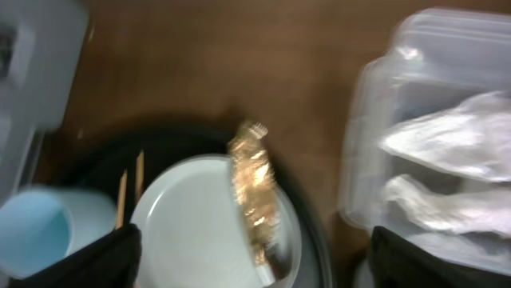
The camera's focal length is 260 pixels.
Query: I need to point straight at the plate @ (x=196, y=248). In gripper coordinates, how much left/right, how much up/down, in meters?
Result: left: 0.067; down: 0.163
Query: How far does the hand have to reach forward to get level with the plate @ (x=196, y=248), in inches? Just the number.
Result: 5.8
